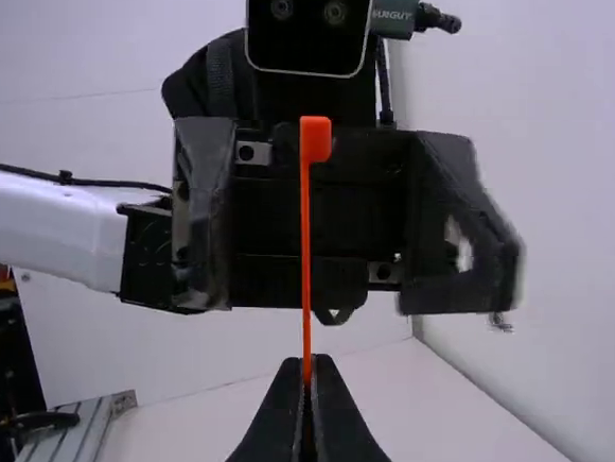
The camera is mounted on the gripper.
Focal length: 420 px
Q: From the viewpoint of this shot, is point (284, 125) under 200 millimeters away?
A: Yes.
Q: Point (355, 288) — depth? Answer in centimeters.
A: 15.9 centimeters.
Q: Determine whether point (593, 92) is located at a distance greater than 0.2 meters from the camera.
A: Yes.
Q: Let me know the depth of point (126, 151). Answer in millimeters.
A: 759 millimeters.
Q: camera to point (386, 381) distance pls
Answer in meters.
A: 0.800 meters.
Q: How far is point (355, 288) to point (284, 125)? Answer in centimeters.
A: 6.6 centimeters.
